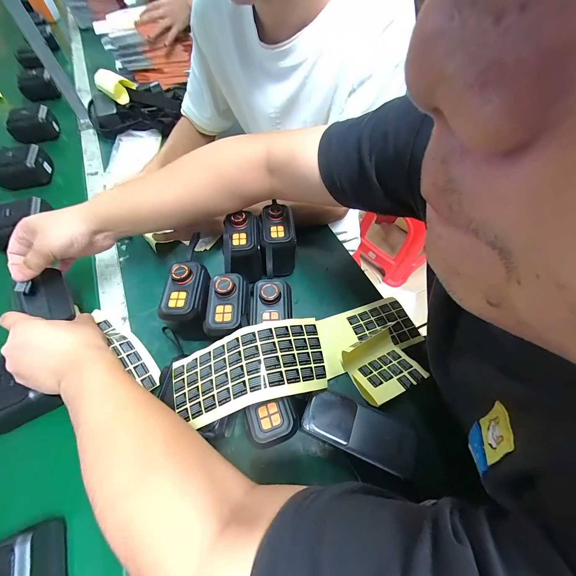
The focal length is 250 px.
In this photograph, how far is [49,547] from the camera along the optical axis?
0.25 metres

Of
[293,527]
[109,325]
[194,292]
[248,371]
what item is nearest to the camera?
[293,527]

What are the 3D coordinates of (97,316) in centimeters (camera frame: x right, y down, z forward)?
(-31.1, 4.7, 40.9)

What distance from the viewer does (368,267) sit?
52.83 inches

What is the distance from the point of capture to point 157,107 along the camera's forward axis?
685 millimetres

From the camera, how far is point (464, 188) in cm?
6.7

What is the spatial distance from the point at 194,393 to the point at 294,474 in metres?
0.16

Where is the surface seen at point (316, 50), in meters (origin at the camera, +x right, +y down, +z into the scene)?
(0.040, -0.330, 0.348)

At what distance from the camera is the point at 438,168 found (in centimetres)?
7.2

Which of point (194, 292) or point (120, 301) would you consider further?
point (120, 301)

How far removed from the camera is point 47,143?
658mm

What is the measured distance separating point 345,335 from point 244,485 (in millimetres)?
241

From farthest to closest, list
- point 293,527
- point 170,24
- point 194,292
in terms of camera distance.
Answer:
point 170,24 > point 194,292 > point 293,527

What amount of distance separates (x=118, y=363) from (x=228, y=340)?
120 millimetres

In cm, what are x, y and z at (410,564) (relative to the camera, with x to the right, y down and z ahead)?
(5.1, 11.5, 10.4)

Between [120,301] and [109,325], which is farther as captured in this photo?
[120,301]

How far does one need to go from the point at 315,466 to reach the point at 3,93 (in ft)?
4.50

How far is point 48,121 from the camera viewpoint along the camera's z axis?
0.66 metres

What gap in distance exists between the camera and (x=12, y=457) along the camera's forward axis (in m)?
0.31

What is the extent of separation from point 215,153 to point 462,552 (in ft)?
1.22

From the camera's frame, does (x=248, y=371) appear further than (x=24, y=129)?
No

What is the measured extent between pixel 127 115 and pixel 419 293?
1356mm

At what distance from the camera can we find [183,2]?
67.1 centimetres
